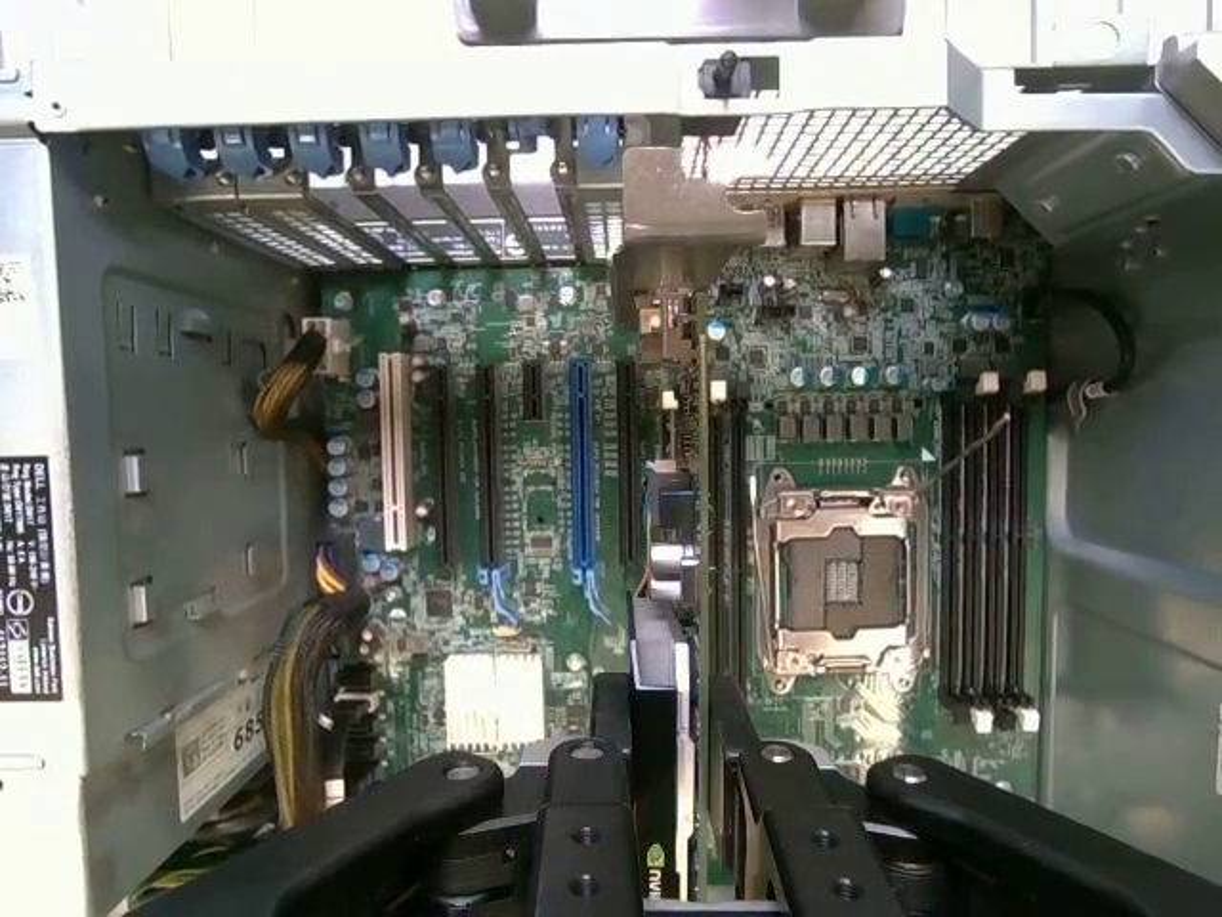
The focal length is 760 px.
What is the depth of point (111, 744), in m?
0.210
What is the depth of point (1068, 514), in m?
0.325
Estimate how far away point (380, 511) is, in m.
0.337
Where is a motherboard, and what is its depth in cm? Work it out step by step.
Pixel: (846, 409)
Edge pixels: (328, 495), (1042, 501)
Apparent size = sqrt((1042 - 328)**2 + (501 - 495)**2) = 714 px
Physical size ~ 31.7 cm
Distance from the camera = focal length * physical size / apparent size = 760 * 31.7 / 714 = 33.7 cm
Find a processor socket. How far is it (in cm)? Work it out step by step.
Pixel: (842, 553)
Edge pixels: (842, 490), (844, 672)
Apparent size = sqrt((844 - 842)**2 + (672 - 490)**2) = 182 px
Physical size ~ 8.2 cm
Distance from the camera = focal length * physical size / apparent size = 760 * 8.2 / 182 = 34.2 cm
